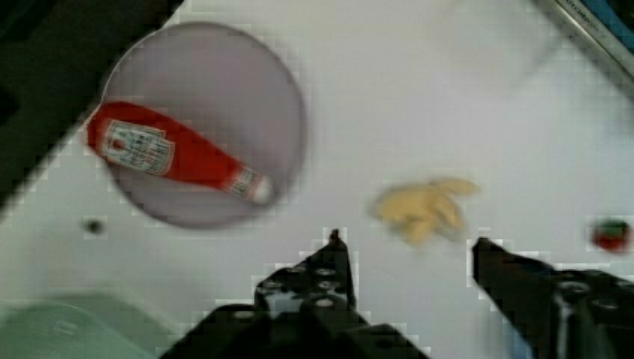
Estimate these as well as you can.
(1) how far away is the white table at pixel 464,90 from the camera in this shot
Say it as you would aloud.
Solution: Fifty-eight centimetres
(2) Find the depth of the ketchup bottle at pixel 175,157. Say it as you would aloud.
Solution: Fifty-three centimetres
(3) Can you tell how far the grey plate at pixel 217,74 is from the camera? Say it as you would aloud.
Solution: Fifty-six centimetres
